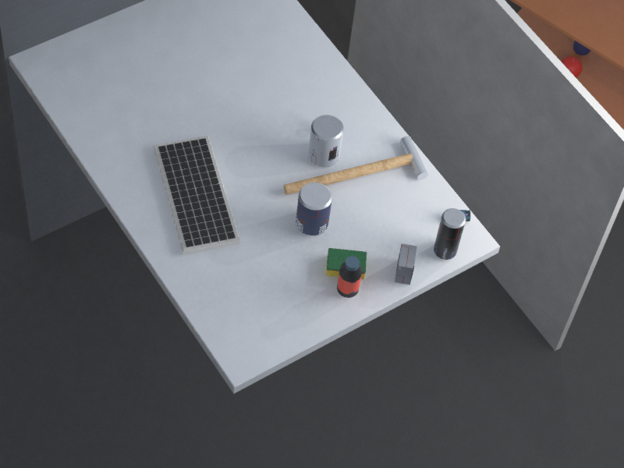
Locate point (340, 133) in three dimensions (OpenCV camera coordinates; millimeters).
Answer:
(64, -226, 3442)

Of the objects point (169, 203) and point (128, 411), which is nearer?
point (169, 203)

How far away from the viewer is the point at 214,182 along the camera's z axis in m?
3.454

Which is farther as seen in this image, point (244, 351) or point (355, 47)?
point (355, 47)

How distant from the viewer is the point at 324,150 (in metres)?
3.461

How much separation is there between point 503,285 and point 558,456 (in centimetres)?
53.4

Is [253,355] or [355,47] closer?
[253,355]

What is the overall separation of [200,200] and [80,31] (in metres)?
0.584

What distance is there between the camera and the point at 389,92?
4.408 m

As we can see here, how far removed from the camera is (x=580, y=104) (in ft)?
11.729

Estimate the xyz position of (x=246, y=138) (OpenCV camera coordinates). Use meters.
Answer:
(-0.154, -0.223, 3.551)

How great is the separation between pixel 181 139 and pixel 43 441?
0.948m

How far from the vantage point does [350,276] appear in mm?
3264

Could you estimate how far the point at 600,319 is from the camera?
4284mm

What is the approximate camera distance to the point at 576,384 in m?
4.161

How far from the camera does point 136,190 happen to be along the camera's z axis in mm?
3446

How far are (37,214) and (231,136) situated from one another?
0.884 metres
